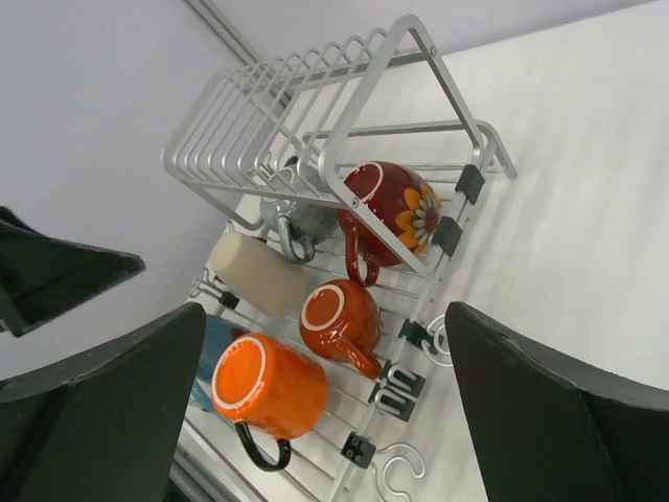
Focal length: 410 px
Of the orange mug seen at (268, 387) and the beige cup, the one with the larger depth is the beige cup.
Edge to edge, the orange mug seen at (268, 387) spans 4.3 in.
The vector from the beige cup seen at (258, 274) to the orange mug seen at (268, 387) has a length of 5.7 in.
